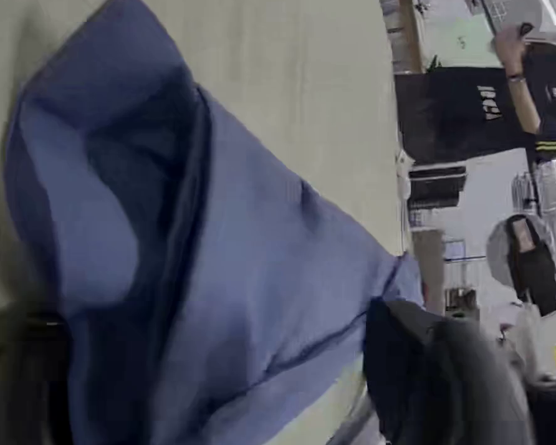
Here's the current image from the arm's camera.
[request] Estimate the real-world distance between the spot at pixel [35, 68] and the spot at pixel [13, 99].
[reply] 1.1 centimeters
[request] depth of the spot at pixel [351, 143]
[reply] 45.0 centimeters
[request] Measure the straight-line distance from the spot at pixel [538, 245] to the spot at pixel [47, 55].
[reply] 45.7 centimeters
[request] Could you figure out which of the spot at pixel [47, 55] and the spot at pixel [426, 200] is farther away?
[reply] The spot at pixel [426, 200]
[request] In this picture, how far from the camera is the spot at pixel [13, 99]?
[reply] 7.2 centimeters
